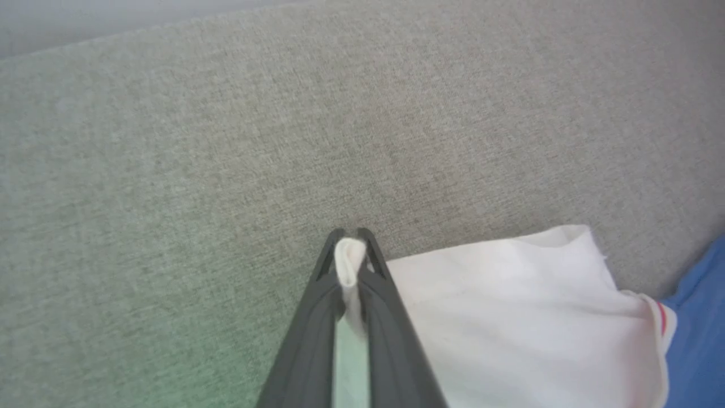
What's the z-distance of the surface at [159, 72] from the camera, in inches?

4.7 inches

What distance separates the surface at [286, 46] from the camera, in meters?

0.135 meters

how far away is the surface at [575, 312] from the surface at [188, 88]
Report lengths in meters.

0.195 meters

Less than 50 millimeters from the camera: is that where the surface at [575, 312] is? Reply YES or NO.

NO

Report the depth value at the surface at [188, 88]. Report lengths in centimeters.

12.0 centimeters

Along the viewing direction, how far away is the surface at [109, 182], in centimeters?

10.3 centimeters

